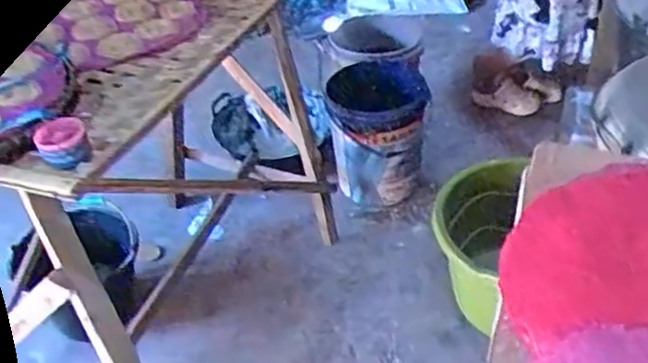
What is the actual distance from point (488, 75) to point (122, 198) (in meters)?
1.486

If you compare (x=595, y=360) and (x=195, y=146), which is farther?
(x=195, y=146)

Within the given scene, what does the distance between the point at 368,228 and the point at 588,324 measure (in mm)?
1597

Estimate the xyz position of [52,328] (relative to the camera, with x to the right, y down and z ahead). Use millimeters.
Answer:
(-510, 276, 1301)

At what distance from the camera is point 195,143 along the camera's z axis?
7.586ft

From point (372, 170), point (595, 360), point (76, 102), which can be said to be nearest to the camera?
point (595, 360)

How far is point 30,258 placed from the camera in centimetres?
205.1

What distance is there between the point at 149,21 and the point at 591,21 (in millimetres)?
1620

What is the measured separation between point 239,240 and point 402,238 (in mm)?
522

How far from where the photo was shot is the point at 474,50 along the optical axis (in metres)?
2.850

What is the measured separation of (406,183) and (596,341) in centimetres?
173.8

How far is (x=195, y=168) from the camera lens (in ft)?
7.672

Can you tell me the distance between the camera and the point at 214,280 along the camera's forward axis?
2.083 meters

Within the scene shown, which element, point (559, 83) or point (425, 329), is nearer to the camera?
point (425, 329)

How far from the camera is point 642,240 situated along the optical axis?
70.0 cm

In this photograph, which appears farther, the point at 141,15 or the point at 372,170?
the point at 372,170

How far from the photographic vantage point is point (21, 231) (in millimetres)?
2026

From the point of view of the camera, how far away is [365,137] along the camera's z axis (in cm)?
221.8

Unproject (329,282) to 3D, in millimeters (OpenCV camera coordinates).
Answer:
(15, 304, 2084)

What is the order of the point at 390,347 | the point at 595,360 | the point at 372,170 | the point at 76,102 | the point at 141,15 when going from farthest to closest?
the point at 372,170 → the point at 390,347 → the point at 141,15 → the point at 76,102 → the point at 595,360

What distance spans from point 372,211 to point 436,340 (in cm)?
56.0

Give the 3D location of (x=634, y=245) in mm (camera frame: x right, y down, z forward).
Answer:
(311, 64, 693)

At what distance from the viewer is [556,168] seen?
0.847 metres
